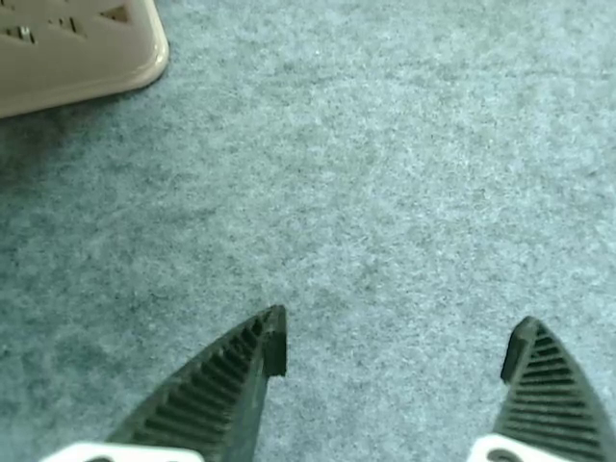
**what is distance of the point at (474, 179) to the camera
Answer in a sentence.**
In camera coordinates, the point at (474, 179) has a depth of 185 mm.

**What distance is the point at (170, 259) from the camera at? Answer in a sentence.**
The depth of the point at (170, 259) is 162 mm.

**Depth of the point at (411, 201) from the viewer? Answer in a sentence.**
The z-distance from the camera to the point at (411, 201) is 178 mm.

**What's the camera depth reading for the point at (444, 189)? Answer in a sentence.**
The camera sees the point at (444, 189) at a depth of 182 mm.

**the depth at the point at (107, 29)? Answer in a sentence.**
The point at (107, 29) is at a depth of 161 mm.

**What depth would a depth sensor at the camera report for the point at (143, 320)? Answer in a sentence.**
The point at (143, 320) appears at a camera distance of 155 mm.

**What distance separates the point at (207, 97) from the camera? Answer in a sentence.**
Measured from the camera, the point at (207, 97) is 183 mm away.

